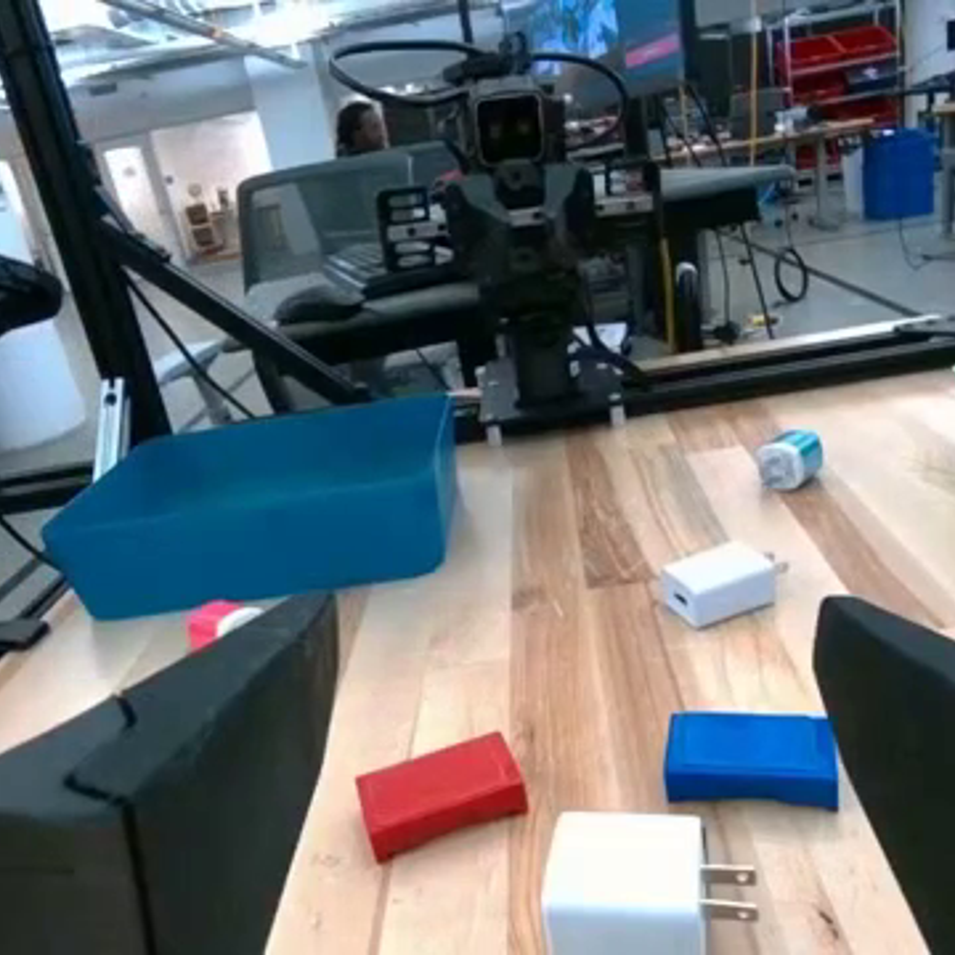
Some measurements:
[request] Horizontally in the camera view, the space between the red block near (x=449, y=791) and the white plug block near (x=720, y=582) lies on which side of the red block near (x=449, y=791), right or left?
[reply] Right.
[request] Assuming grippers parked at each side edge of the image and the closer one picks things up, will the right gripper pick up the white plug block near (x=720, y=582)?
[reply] Yes.
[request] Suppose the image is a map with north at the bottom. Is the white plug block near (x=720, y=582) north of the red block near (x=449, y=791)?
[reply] No.
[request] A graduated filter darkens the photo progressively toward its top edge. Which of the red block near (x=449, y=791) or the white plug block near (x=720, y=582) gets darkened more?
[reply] The white plug block.
